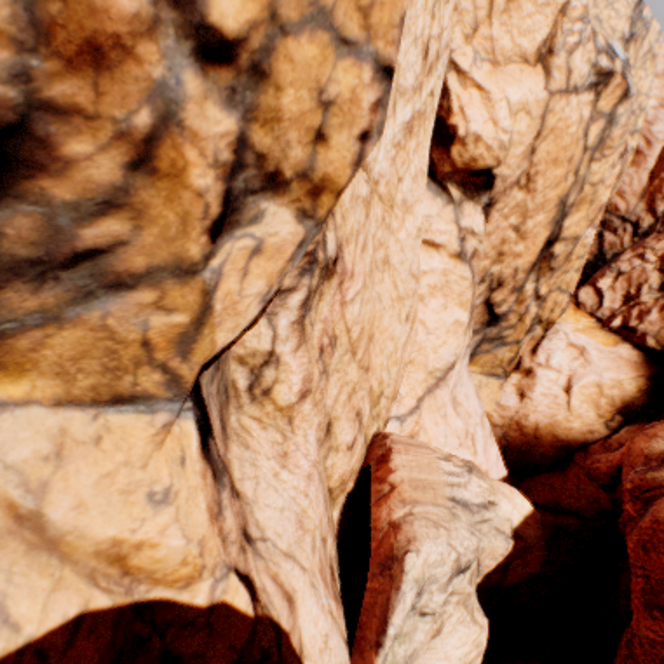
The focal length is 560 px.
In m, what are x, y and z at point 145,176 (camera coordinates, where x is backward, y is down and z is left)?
(-6.39, -1.58, 1.88)

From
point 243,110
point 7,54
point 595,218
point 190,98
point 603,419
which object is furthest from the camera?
point 603,419

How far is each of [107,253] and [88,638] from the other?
4.95 m

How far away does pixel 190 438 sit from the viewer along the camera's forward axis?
30.1ft

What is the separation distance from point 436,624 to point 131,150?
13.5m

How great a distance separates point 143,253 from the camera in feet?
22.8

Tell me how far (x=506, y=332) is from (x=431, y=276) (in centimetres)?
1166

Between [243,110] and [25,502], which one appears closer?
[243,110]

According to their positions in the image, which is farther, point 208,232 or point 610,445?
point 610,445

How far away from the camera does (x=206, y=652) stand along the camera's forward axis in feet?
27.8

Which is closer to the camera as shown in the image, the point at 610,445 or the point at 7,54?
the point at 7,54

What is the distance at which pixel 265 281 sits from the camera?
8473 mm

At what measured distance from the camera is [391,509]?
49.2ft

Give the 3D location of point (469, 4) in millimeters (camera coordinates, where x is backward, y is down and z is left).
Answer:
(-20221, -11440, -4995)

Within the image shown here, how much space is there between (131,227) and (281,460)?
7261 millimetres

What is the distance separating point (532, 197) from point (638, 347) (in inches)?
545

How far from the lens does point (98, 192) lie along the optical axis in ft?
20.6

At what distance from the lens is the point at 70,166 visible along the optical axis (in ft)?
19.7

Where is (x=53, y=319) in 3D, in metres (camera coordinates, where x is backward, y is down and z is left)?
(-7.33, -0.10, 3.25)

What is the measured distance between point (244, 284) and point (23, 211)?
2804mm

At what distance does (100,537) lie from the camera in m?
7.98

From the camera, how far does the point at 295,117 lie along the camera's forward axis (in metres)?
7.27

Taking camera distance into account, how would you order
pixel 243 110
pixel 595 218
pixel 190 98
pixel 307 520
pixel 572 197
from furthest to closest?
pixel 595 218, pixel 572 197, pixel 307 520, pixel 243 110, pixel 190 98
